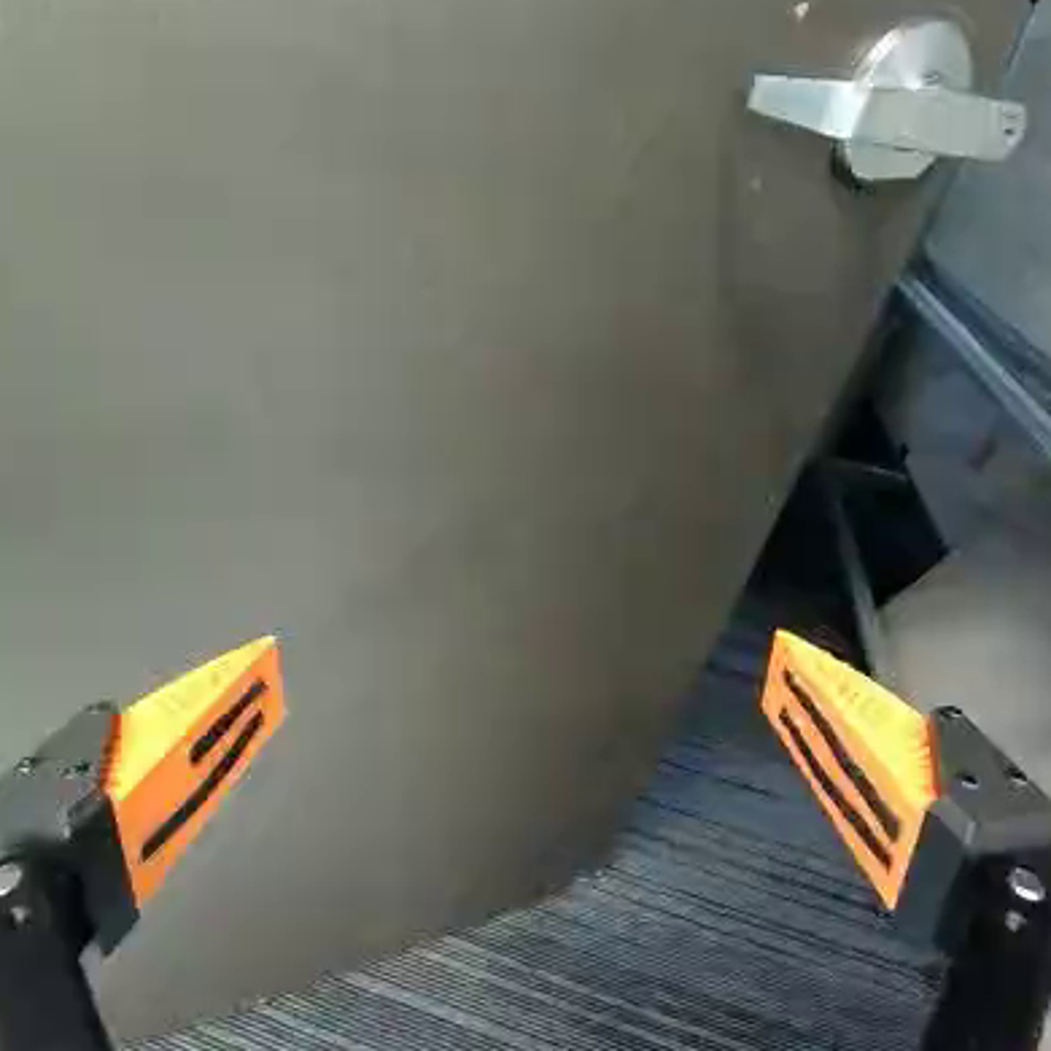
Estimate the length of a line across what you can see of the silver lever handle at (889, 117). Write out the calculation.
True span: about 7.6 cm
Edges: (875, 45), (901, 178)
Apparent span = sqrt((901 - 875)^2 + (178 - 45)^2) = 136 px
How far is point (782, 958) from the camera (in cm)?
93.7
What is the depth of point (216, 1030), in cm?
76.1
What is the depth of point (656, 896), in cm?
98.0
